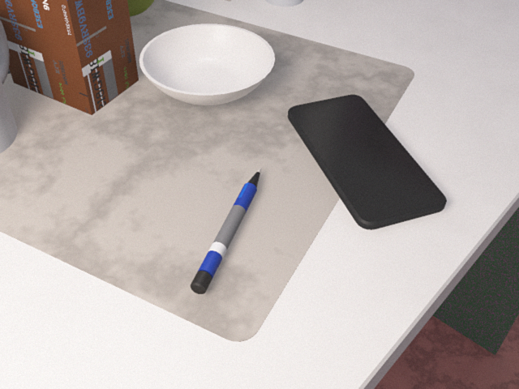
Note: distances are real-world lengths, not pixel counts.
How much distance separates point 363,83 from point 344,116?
0.227 ft

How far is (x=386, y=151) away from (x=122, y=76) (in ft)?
0.80

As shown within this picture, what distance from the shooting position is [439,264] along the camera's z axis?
15.96 inches

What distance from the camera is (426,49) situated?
2.007 feet

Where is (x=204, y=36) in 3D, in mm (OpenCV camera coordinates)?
(-53, -154, 577)

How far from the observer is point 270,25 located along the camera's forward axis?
0.64 metres

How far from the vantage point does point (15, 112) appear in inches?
20.44

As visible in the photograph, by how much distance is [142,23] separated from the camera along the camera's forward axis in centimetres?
63.7

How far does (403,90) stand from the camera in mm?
556

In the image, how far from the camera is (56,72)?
1.658ft

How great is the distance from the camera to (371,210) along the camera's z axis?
42.9 cm

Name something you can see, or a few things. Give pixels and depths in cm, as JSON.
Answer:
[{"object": "bowl", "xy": [207, 62], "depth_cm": 57.5}, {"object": "pen", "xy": [225, 237], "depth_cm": 40.4}]

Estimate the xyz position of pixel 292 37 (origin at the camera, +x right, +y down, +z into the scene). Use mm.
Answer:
(35, -166, 623)

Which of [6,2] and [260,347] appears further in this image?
[6,2]

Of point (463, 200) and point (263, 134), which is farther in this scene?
point (263, 134)

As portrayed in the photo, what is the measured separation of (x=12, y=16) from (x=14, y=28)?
12mm

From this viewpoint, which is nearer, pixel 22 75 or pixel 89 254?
pixel 89 254

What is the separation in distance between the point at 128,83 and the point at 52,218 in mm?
170
